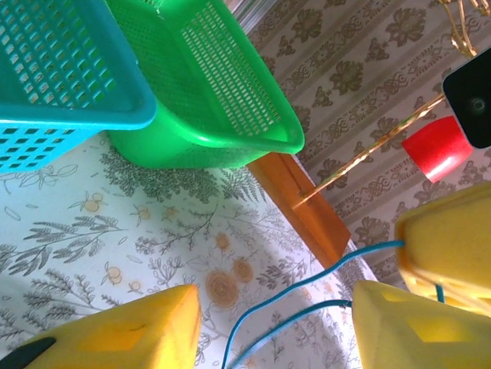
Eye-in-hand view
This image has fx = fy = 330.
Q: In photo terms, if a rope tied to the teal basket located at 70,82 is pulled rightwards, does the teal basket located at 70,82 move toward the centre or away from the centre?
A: toward the centre
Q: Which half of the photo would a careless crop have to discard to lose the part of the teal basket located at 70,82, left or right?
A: left
